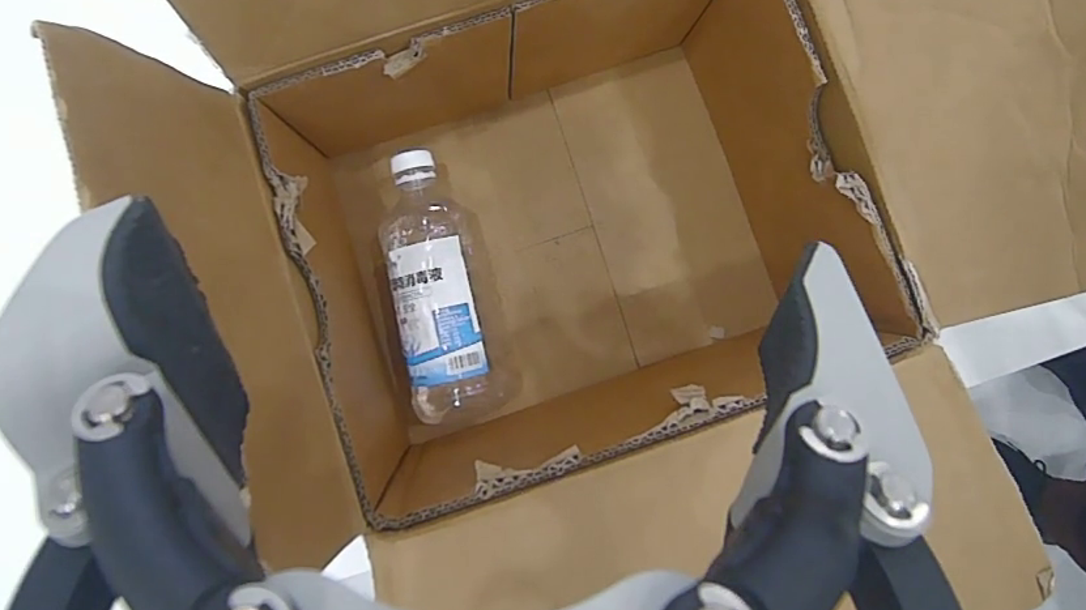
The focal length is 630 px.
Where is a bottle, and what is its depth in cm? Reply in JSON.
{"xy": [433, 256], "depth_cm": 40.1}
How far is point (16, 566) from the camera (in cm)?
43.9
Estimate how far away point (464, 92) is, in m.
0.423
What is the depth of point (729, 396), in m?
0.323
